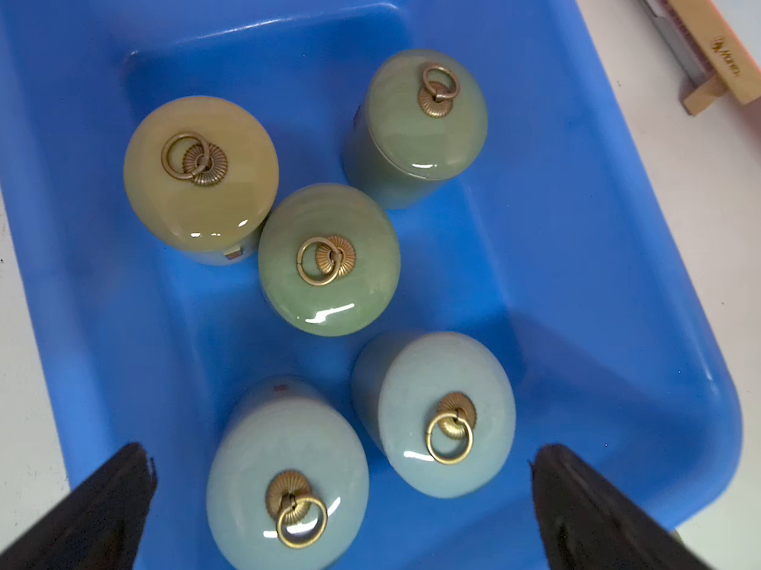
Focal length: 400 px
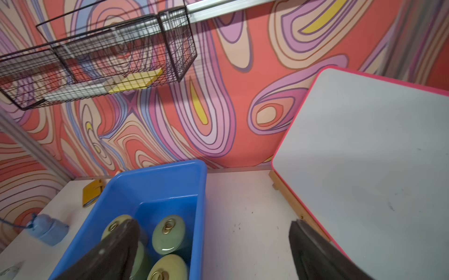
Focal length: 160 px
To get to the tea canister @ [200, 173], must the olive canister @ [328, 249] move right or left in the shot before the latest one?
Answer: left
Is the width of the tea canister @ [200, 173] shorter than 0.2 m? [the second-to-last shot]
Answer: yes
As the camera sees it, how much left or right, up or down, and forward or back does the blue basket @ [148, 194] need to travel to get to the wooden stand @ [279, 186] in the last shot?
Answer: right by 0.404 m, up by 0.054 m and back by 0.104 m
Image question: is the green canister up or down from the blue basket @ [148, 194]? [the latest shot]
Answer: down
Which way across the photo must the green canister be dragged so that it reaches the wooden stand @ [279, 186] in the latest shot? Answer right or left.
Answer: right
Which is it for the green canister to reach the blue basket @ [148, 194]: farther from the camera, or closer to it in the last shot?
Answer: farther
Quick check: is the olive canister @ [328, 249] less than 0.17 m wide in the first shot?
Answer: yes
